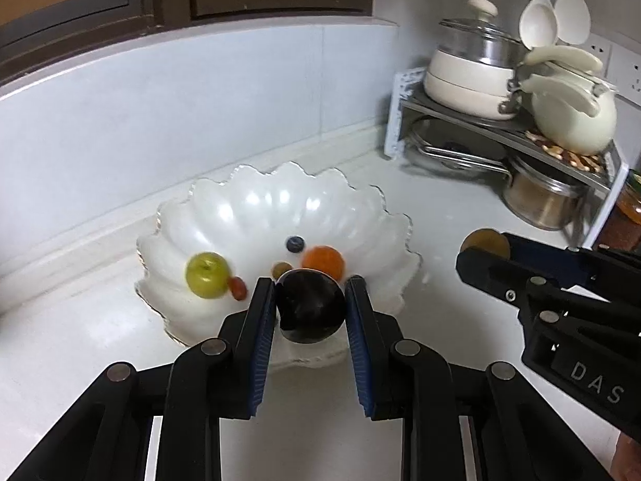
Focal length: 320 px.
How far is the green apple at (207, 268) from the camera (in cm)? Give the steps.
Physical size ≈ 4.6 cm
Edge pixels: (207, 251), (207, 298)
Size in the image = 298 - 251 = 47 px
Distance from the camera = focal length * physical size / size in the image = 320 * 4.6 / 47 = 31.3 cm
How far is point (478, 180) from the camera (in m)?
0.539
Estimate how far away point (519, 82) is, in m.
0.394
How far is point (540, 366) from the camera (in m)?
0.065
